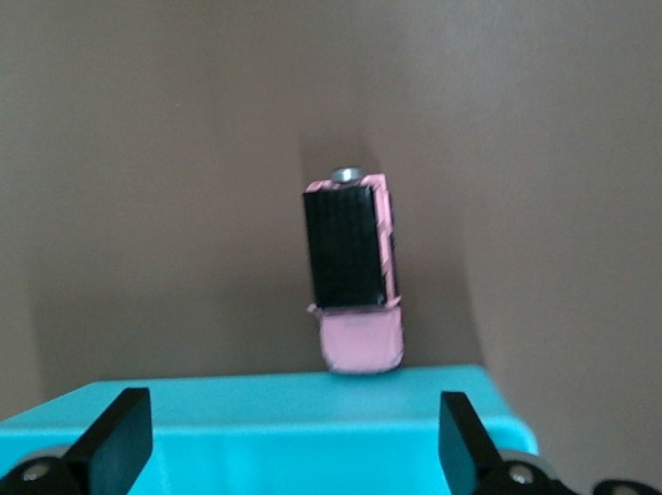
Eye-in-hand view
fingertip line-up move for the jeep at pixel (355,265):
right by 2.5cm and up by 2.2cm
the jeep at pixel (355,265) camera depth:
27.8cm
